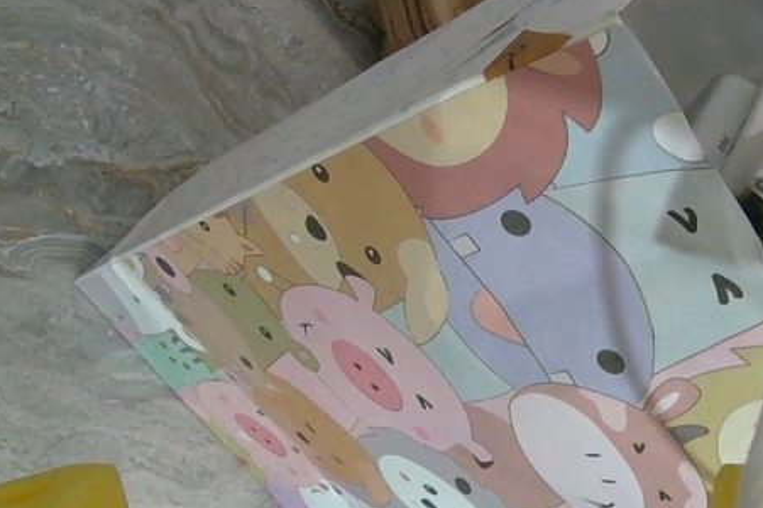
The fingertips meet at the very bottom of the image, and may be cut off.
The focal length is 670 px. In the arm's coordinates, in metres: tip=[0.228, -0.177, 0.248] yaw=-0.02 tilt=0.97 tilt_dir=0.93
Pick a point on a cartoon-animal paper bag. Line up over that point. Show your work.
Cartoon-animal paper bag: pixel (501, 353)
Going straight down, the gripper lands at: (37, 465)
Gap right in the picture: about 0.060 m
Gap up in the picture: about 0.030 m
Picture right, in the arm's axes = (cos(yaw), sin(yaw)) = (cos(-0.02), sin(-0.02)) = (1.000, -0.020)
Picture up, in the arm's axes = (-sin(yaw), cos(yaw)) = (0.020, 1.000)
Move = gap right * picture right + gap up * picture up = 0.060 * (1.000, -0.020) + 0.030 * (0.020, 1.000) = (0.061, 0.029) m
New position = tip + move = (0.228, -0.177) + (0.061, 0.029) = (0.289, -0.148) m
Length of the move = sqrt(0.061^2 + 0.029^2) = 0.068 m
Lined up to begin with (within 0.02 m)? 0.068 >= 0.02, so no
